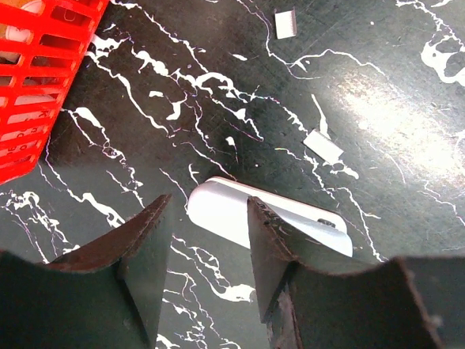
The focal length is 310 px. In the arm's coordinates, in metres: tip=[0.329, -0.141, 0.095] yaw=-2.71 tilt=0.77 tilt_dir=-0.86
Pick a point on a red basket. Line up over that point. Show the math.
Red basket: pixel (12, 95)
Spot straight below the gripper: (239, 173)
Error right in the image: about -0.132 m
Error up in the image: about 0.053 m
Image right, in the arm's axes = (cos(yaw), sin(yaw)) = (cos(-2.71), sin(-2.71)) = (-0.908, -0.418)
Image up, in the arm's axes = (-sin(yaw), cos(yaw)) = (0.418, -0.908)
Move = error right * image right + error up * image up = -0.132 * (-0.908, -0.418) + 0.053 * (0.418, -0.908) = (0.142, 0.007) m
Goal = tip + move = (0.329, -0.141) + (0.142, 0.007) = (0.471, -0.134) m
Distance to move = sqrt(0.142^2 + 0.007^2) = 0.142 m
Lined up before moving (within 0.02 m)? 0.142 >= 0.02, so no
